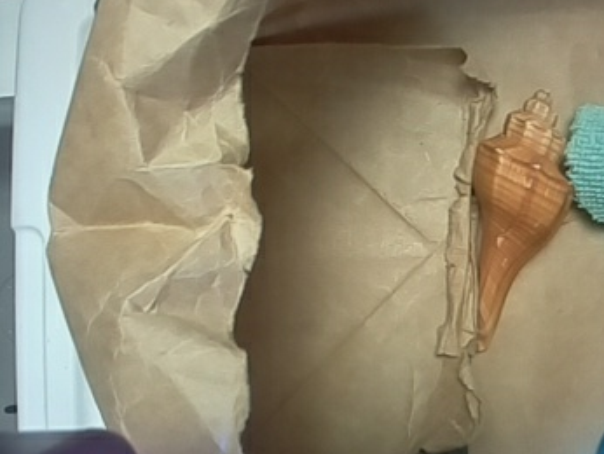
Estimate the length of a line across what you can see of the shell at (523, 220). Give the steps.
Actual size: about 2.7 cm
Endpoints: (478, 222), (564, 219)
Apparent size = sqrt((564 - 478)^2 + (222 - 219)^2) = 86 px
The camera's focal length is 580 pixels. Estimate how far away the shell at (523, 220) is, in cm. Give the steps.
Distance from the camera = focal length * actual size / apparent size = 580 * 2.7 / 86 = 18.2 cm
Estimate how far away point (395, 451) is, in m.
0.200
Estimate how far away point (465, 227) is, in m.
0.198
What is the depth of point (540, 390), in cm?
20.1
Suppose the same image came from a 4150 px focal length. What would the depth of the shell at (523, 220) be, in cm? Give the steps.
Distance from the camera = focal length * actual size / apparent size = 4150 * 2.7 / 86 = 130.3 cm
